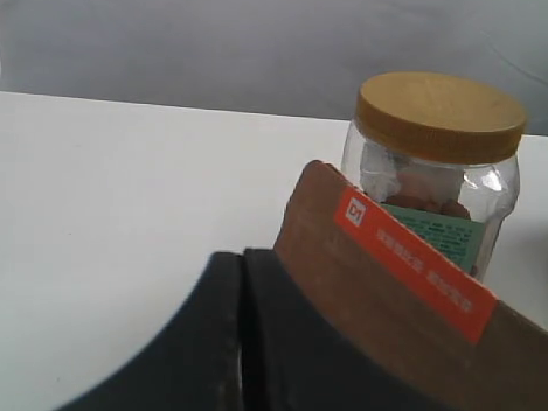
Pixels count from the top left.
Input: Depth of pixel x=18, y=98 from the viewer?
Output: 64.3 centimetres
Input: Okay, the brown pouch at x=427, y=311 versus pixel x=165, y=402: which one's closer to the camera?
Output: Pixel x=165, y=402
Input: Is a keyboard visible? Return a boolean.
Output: False
